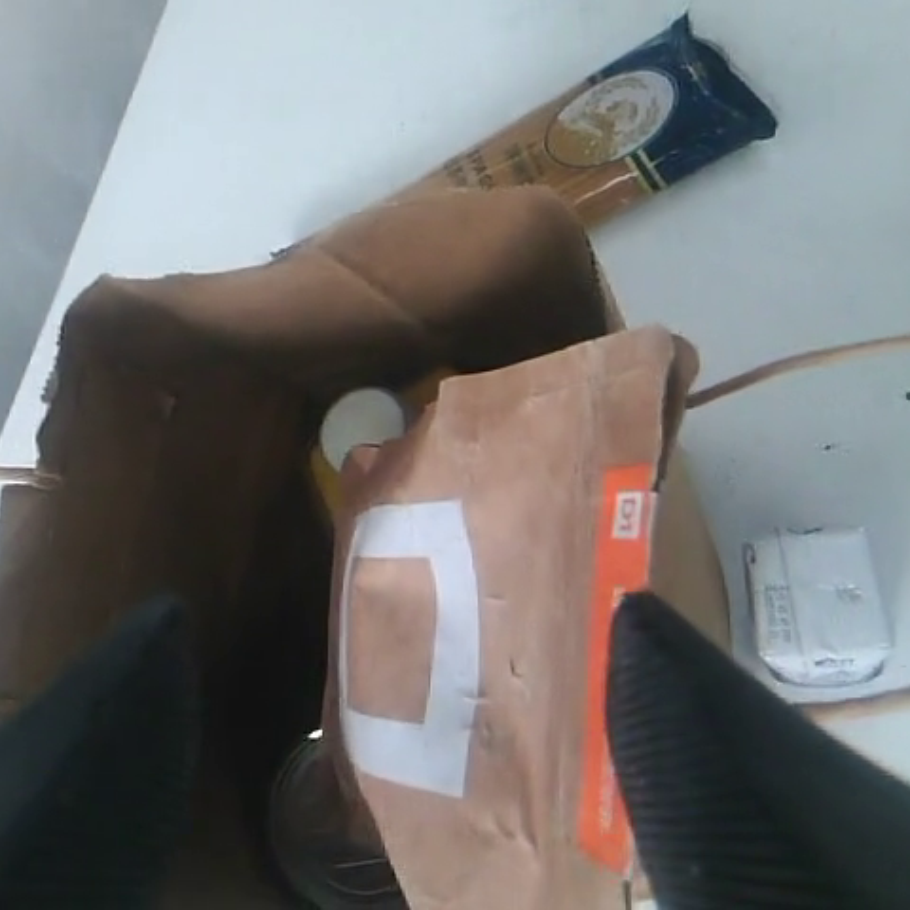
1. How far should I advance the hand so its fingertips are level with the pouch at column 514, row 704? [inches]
2.7 inches
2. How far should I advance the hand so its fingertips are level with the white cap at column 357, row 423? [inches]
9.4 inches
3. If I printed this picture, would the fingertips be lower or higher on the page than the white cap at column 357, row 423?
lower
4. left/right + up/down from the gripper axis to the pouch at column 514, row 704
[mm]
26 millimeters to the right / 60 millimeters down
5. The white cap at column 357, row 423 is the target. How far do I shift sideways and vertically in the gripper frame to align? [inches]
0.5 inches to the left / 2.4 inches down
